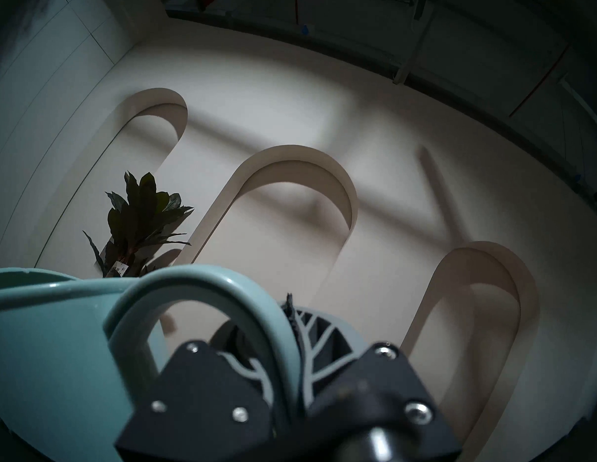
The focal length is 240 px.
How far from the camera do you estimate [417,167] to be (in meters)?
1.44

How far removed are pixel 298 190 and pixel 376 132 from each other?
625 millimetres

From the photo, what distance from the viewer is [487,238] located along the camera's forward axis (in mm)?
1296

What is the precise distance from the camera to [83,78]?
1.58 m

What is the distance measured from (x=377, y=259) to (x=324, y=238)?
1.187 feet

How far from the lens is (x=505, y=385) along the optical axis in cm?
113.9

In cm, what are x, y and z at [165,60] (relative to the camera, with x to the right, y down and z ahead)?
(-114.0, -149.3, 181.2)

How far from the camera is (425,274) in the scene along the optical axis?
125.8 centimetres

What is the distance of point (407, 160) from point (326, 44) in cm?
118.6

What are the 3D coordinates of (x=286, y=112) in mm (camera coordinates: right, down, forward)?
(-77, -804, 1588)

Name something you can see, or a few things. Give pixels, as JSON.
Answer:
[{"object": "handle", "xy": [215, 291]}]

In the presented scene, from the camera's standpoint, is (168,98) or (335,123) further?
(168,98)

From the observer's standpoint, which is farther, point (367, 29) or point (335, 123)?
point (367, 29)

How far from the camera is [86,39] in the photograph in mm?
1374

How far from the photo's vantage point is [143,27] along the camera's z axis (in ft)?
5.93

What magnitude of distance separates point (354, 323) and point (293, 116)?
1.34m

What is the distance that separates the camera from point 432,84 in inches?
63.30
